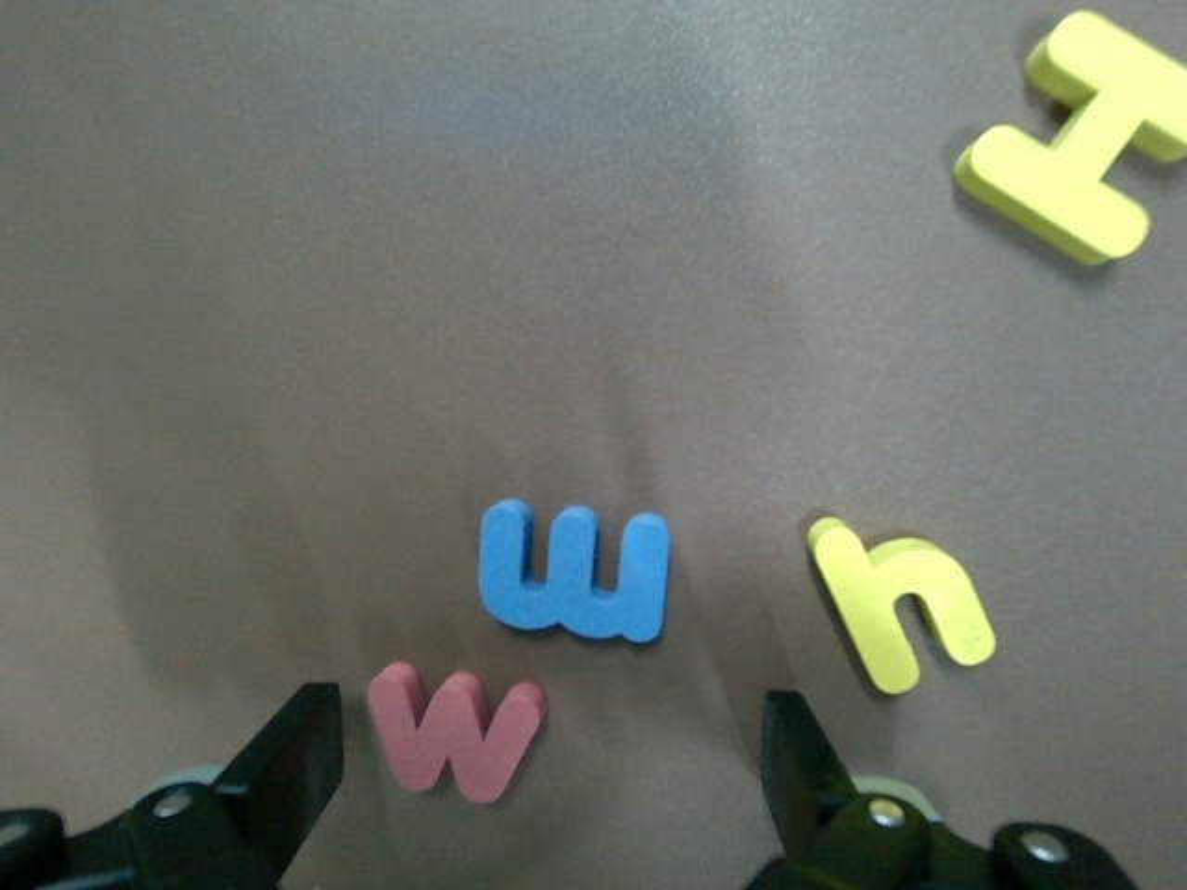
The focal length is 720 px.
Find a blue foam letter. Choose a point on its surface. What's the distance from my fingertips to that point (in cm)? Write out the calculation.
Where the fingertips would meet: at (554, 724), depth: about 16.4 cm
Blue foam letter: at (566, 601), depth: about 13.8 cm
Ahead = object depth - fingertip depth = 13.8 - 16.4 = -2.6 cm
Right of the fingertips: about 0.4 cm
Down from the fingertips: about -3.4 cm
Total distance = sqrt(ahead^2 + right^2 + down^2) = sqrt((-2.6)^2 + 0.4^2 + (-3.4)^2) = 4.3 cm
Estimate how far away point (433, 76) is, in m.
0.136
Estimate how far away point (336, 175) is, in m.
0.141
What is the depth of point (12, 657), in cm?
16.1
